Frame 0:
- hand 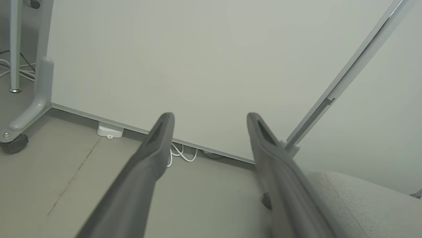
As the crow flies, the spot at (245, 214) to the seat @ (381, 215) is 438 millimetres.
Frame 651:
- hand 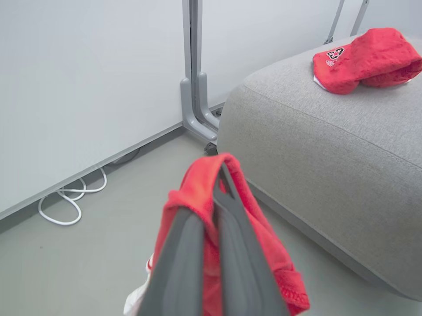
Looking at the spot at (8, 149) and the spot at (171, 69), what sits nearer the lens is the spot at (8, 149).
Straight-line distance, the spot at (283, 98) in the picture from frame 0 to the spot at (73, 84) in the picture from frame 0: 770 millimetres.
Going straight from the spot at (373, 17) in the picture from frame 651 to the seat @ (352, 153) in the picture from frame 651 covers 1220 millimetres.
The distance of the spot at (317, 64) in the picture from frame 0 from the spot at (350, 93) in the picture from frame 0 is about 222 millimetres.
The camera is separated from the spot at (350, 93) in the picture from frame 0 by 775 millimetres.
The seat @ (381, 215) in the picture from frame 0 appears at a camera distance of 485 millimetres.
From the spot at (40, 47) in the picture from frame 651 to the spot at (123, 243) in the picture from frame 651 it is 470 millimetres.
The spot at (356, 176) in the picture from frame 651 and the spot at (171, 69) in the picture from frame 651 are 564 millimetres apart.
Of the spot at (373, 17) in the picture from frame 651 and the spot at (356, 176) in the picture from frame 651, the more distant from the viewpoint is the spot at (373, 17) in the picture from frame 651.
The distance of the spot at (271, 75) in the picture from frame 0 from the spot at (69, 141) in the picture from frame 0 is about 764 millimetres.
